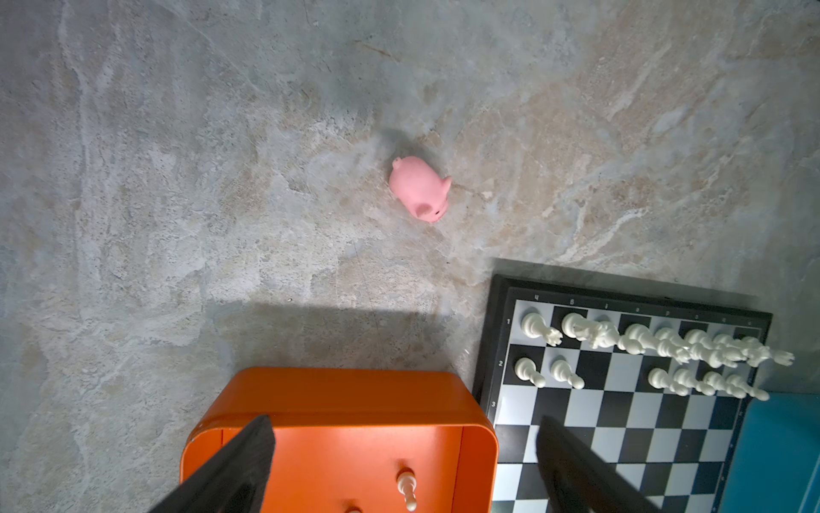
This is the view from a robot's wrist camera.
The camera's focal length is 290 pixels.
[INFO] TCP advance needed to reach the orange tray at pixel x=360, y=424: 1.9 inches.
[INFO] Up/down to aim the jaws at the pink pig toy (camera frame): Up.
[INFO] the pink pig toy forward distance from tips along the tool axis: 5.0 inches.
[INFO] range to the white pawn at pixel x=562, y=372 from gripper tips: 7.3 inches.
